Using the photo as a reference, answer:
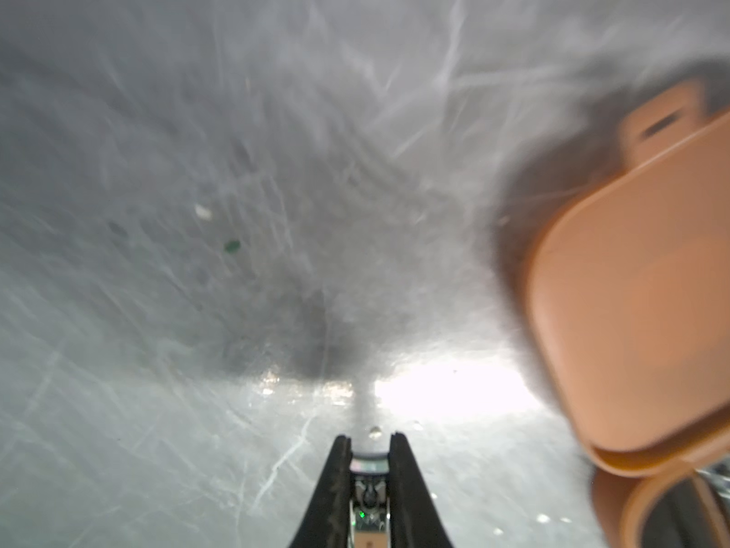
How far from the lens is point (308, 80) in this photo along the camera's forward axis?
10.1cm

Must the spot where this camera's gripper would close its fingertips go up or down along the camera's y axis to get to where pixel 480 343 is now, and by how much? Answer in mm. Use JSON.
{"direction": "up", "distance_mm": 25}

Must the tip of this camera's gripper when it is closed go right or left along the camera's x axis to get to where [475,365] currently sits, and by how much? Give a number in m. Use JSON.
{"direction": "right", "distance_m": 0.041}

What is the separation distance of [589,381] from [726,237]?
59mm

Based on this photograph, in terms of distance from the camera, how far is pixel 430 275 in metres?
0.11

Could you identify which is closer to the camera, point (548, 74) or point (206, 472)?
point (548, 74)

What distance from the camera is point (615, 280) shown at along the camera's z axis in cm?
9.5

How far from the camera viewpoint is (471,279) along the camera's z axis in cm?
11.5

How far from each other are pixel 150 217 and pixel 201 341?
4.5 centimetres

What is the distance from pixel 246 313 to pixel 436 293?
2.83 inches

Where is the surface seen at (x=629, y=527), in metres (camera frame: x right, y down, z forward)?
(0.106, 0.095, 0.117)

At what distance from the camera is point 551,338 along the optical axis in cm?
10.4

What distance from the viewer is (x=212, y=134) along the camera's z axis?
10.4 centimetres

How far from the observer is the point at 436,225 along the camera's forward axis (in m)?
0.11

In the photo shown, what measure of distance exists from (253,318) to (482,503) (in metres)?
0.13

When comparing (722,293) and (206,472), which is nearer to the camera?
(722,293)

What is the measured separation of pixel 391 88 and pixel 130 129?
0.09 metres

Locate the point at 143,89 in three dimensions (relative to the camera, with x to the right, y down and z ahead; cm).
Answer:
(-7.1, -5.6, 10.1)

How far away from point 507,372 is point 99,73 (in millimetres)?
174

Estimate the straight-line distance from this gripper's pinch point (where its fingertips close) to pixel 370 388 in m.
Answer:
0.03

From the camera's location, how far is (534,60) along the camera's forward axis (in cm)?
10.1

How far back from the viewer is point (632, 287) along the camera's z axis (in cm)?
9.6

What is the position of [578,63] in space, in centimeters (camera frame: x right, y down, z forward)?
(7.3, -6.7, 10.1)

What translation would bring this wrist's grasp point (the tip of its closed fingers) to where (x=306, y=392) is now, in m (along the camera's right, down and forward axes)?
(-0.027, -0.007, 0.028)
